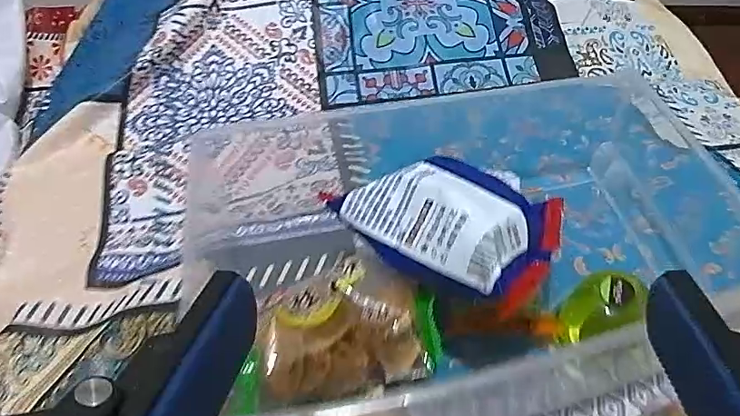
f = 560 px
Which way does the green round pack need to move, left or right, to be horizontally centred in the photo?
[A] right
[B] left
B
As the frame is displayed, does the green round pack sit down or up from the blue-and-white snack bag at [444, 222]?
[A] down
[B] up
A
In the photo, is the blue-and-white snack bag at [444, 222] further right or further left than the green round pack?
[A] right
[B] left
B
